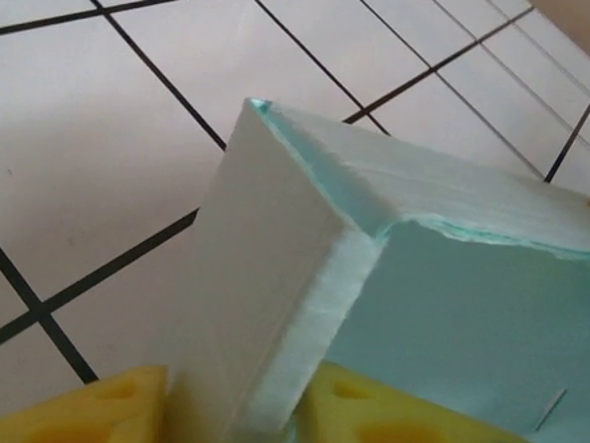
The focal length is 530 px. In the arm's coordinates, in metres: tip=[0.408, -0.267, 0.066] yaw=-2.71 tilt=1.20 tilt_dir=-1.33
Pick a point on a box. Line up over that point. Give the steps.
Box: at (466, 303)
Spot straight below the gripper: (230, 391)
Error right in the picture: about 0.080 m
Error up in the picture: about 0.040 m
Picture right, in the arm's axes = (cos(yaw), sin(yaw)) = (cos(-2.71), sin(-2.71)) = (-0.908, -0.418)
Picture up, in the arm's axes = (-sin(yaw), cos(yaw)) = (0.418, -0.908)
Move = error right * picture right + error up * picture up = 0.080 * (-0.908, -0.418) + 0.040 * (0.418, -0.908) = (-0.056, -0.070) m
New position = tip + move = (0.408, -0.267) + (-0.056, -0.070) = (0.352, -0.337) m
Length of the move = sqrt((-0.056)^2 + (-0.070)^2) = 0.090 m
Lined up to begin with (within 0.02 m)? 0.090 >= 0.02, so no
